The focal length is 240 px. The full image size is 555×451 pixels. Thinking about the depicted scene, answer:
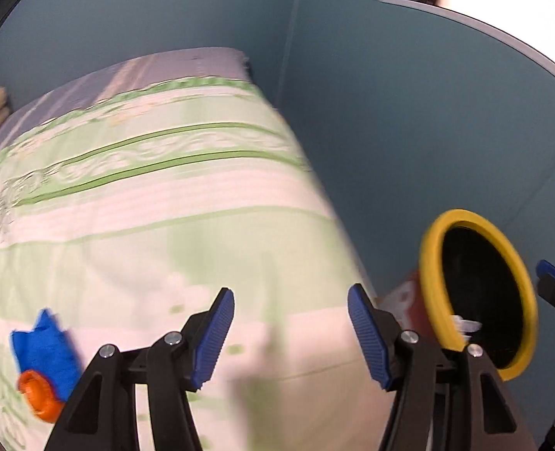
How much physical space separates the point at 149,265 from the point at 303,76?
120.7 centimetres

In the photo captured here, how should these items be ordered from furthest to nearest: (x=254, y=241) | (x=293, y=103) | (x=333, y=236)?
1. (x=293, y=103)
2. (x=333, y=236)
3. (x=254, y=241)

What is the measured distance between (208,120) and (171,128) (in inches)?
2.53

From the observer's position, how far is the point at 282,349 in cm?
17.6

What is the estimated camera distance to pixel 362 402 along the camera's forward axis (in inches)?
6.05

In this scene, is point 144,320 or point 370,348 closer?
point 370,348

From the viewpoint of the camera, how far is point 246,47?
3.719 feet

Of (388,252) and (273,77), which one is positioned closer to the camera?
(388,252)

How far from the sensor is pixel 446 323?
0.593 ft

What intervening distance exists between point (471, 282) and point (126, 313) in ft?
1.753

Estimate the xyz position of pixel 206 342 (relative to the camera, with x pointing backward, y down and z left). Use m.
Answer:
(-0.079, 0.043, 0.027)

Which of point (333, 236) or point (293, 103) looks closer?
point (333, 236)

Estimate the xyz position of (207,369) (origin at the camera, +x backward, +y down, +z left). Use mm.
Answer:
(-73, 52, 26)

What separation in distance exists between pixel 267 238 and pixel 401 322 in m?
0.230

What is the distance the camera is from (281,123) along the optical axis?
1.521 feet

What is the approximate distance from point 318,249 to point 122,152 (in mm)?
341

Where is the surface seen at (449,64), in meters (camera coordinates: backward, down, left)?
(-0.332, -0.363, -0.372)

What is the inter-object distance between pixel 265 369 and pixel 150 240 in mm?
177

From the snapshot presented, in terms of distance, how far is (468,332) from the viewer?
0.307 m

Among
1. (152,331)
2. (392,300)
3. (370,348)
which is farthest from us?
(392,300)

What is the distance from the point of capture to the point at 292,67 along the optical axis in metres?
1.172

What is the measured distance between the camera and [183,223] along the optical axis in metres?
0.247

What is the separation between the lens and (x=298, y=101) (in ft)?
3.911
